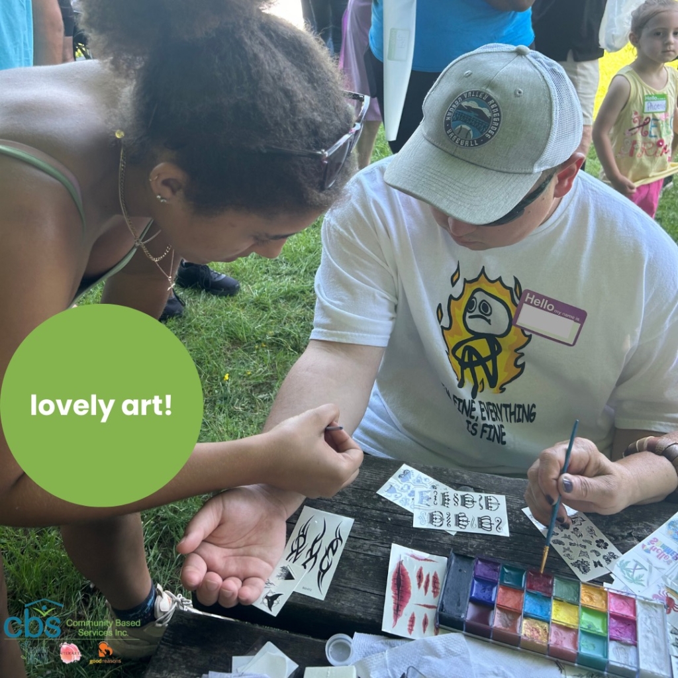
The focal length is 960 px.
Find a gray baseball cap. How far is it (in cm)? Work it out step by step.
Location: (488, 134)
Endpoints: (417, 197), (561, 67)
Apparent size = sqrt((561 - 417)^2 + (197 - 67)^2) = 194 px
Real size: about 22.1 cm
Depth = focal length * real size / apparent size = 960 * 22.1 / 194 = 109.4 cm
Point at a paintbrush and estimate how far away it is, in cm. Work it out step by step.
Location: (558, 502)
Endpoints: (540, 571), (577, 419)
Apparent size = sqrt((577 - 540)^2 + (571 - 419)^2) = 156 px
Real size: about 16.2 cm
Depth = focal length * real size / apparent size = 960 * 16.2 / 156 = 99.7 cm
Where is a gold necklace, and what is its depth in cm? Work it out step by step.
Location: (129, 223)
Endpoints: (115, 132), (168, 290)
Apparent size = sqrt((168 - 115)^2 + (290 - 132)^2) = 167 px
Real size: about 18.2 cm
Depth = focal length * real size / apparent size = 960 * 18.2 / 167 = 104.6 cm
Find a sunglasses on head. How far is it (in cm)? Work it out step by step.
Location: (334, 149)
Endpoints: (319, 159), (368, 105)
Apparent size = sqrt((368 - 319)^2 + (159 - 105)^2) = 73 px
Real size: about 7.8 cm
Depth = focal length * real size / apparent size = 960 * 7.8 / 73 = 102.6 cm
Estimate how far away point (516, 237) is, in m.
1.15
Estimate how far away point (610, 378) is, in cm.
118.1
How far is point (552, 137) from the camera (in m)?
1.07
